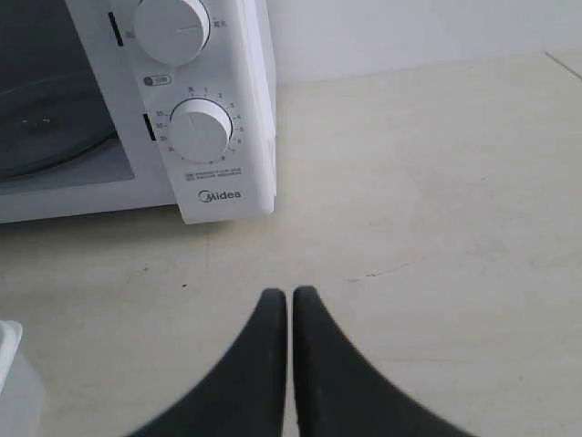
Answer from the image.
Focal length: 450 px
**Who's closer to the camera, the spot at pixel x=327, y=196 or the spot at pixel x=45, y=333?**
spot at pixel x=45, y=333

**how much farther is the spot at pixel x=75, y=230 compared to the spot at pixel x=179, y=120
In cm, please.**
12.8

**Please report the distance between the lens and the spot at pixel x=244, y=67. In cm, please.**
31.0

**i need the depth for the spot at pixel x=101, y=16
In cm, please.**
31.1

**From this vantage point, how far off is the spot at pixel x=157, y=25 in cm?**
27.2

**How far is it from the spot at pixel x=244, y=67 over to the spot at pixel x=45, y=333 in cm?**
24.8

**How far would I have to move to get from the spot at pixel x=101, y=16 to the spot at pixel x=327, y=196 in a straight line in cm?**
24.1

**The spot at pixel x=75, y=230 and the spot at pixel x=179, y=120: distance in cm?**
20.1

